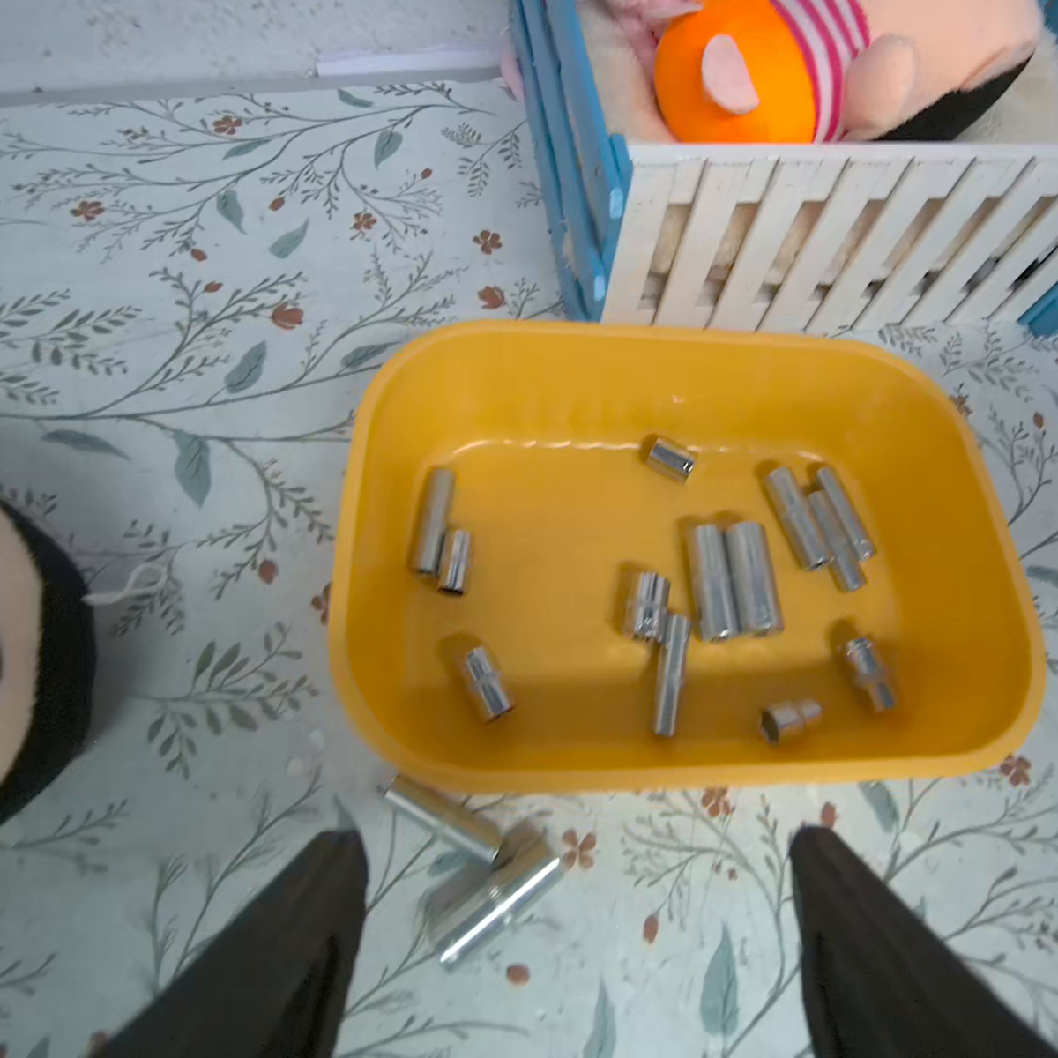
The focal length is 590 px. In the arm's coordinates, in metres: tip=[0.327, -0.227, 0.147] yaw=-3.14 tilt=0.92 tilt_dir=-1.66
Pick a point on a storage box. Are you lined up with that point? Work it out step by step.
Storage box: pixel (370, 441)
Where the gripper would land if lowered vertically: (543, 841)
Offset right in the picture ≈ -0.069 m
Offset up in the picture ≈ 0.121 m
Picture right, in the arm's axes = (cos(yaw), sin(yaw)) = (cos(-3.14), sin(-3.14)) = (-1.000, -0.002)
Picture up, in the arm's axes = (-sin(yaw), cos(yaw)) = (0.002, -1.000)
Move = offset right × picture right + offset up × picture up = -0.069 × (-1.000, -0.002) + 0.121 × (0.002, -1.000) = (0.069, -0.121) m
New position = tip + move = (0.327, -0.227) + (0.069, -0.121) = (0.396, -0.348) m
Distance to move = √(0.069² + (-0.121)²) = 0.139 m
Lined up (within 0.02 m)? 0.139 ≥ 0.02, so no
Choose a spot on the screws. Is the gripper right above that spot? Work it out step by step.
Screws: pixel (718, 583)
Where the gripper would land if lowered vertically: (543, 841)
Offset right in the picture ≈ 0.071 m
Offset up in the picture ≈ 0.093 m
Picture right, in the arm's axes = (cos(yaw), sin(yaw)) = (cos(-3.14), sin(-3.14)) = (-1.000, -0.002)
Picture up, in the arm's axes = (-sin(yaw), cos(yaw)) = (0.002, -1.000)
Move = offset right × picture right + offset up × picture up = 0.071 × (-1.000, -0.002) + 0.093 × (0.002, -1.000) = (-0.071, -0.093) m
New position = tip + move = (0.327, -0.227) + (-0.071, -0.093) = (0.256, -0.320) m
Distance to move = √((-0.071)² + (-0.093)²) = 0.117 m
Lined up (within 0.02 m)? 0.117 ≥ 0.02, so no
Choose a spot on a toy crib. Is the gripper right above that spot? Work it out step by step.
Toy crib: pixel (837, 239)
Where the gripper would land if lowered vertically: (543, 841)
Offset right in the picture ≈ 0.123 m
Offset up in the picture ≈ 0.233 m
Picture right, in the arm's axes = (cos(yaw), sin(yaw)) = (cos(-3.14), sin(-3.14)) = (-1.000, -0.002)
Picture up, in the arm's axes = (-sin(yaw), cos(yaw)) = (0.002, -1.000)
Move = offset right × picture right + offset up × picture up = 0.123 × (-1.000, -0.002) + 0.233 × (0.002, -1.000) = (-0.123, -0.233) m
New position = tip + move = (0.327, -0.227) + (-0.123, -0.233) = (0.204, -0.460) m
Distance to move = √((-0.123)² + (-0.233)²) = 0.263 m
Lined up (within 0.02 m)? 0.263 ≥ 0.02, so no
